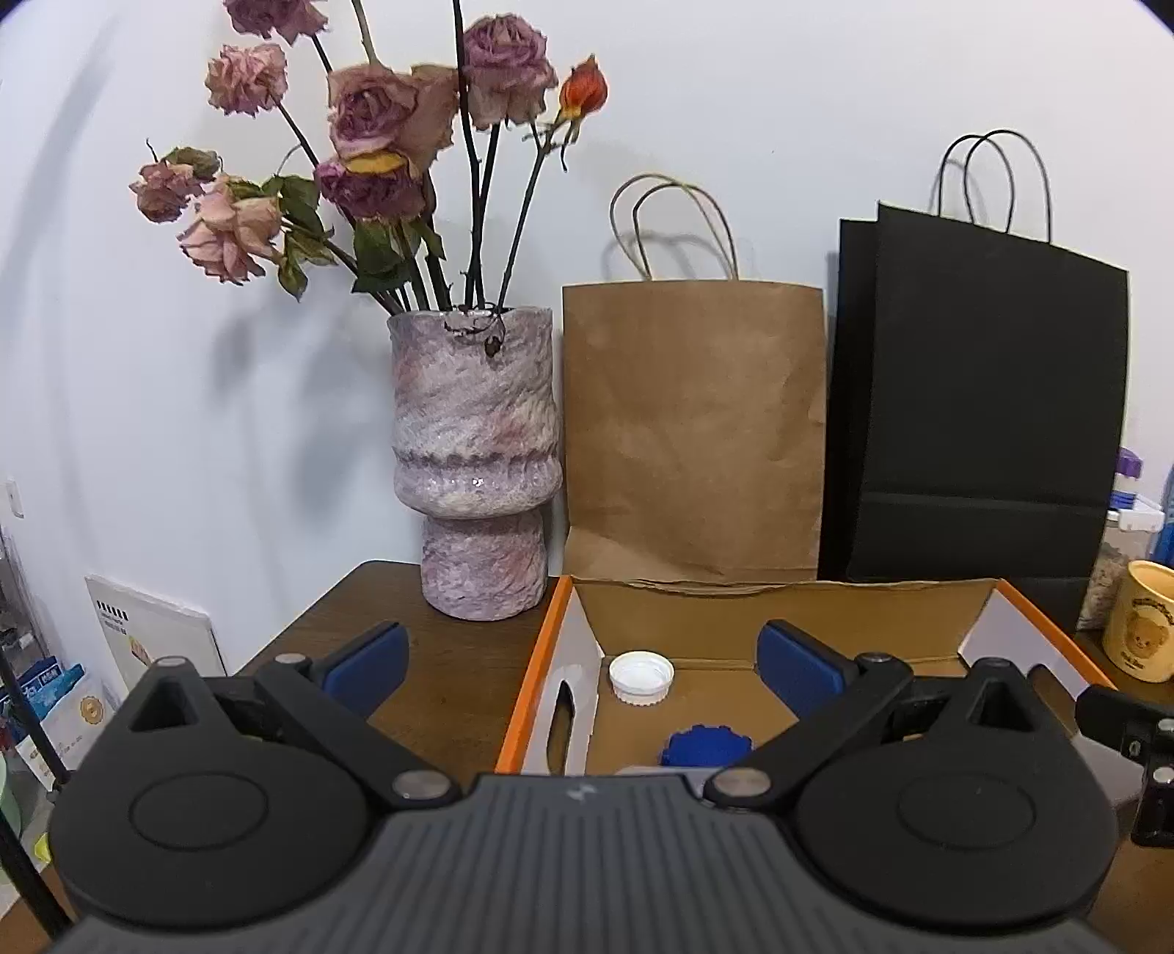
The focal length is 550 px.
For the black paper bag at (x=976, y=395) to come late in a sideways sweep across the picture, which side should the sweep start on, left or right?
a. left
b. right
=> a.
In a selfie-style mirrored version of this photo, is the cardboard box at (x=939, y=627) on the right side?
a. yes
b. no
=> b.
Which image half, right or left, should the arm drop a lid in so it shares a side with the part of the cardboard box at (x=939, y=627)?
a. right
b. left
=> a.
